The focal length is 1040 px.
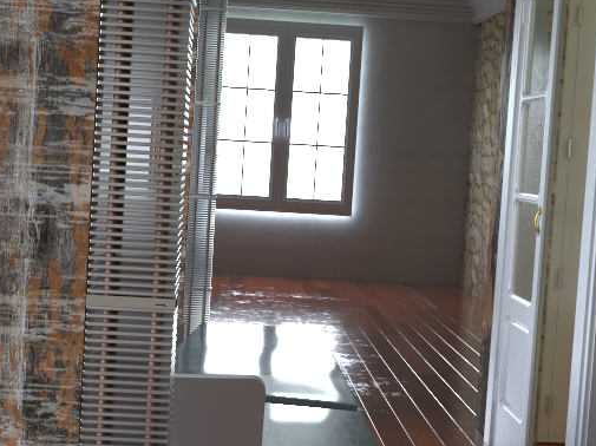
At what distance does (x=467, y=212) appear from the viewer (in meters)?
11.1

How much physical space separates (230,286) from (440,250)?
2496 mm

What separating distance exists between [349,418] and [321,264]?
8602 mm

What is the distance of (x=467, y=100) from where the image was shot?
11117 millimetres

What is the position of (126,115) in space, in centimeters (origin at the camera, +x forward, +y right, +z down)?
(139, -23, -14)

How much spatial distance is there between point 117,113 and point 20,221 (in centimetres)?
19

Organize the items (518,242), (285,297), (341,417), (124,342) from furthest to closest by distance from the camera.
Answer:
1. (285,297)
2. (518,242)
3. (341,417)
4. (124,342)

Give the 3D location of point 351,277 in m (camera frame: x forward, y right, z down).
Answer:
(11.17, 0.56, 0.59)

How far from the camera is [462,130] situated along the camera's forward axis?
438 inches

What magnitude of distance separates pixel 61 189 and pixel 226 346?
2084 mm

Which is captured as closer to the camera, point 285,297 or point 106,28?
point 106,28

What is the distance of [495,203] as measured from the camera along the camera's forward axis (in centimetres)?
509

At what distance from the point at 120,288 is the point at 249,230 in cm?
972

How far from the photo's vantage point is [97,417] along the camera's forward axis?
135 centimetres

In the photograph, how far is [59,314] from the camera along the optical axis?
1.35 m

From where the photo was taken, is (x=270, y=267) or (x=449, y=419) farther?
(x=270, y=267)

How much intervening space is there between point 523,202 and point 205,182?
4.56ft

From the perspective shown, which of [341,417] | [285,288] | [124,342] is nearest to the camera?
[124,342]

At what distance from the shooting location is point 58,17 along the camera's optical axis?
1324mm

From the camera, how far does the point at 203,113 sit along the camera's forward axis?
14.5 feet

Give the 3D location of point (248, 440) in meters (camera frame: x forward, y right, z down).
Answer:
(1.76, -0.08, 0.37)

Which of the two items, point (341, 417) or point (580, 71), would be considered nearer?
point (341, 417)

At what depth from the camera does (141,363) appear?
4.41 feet
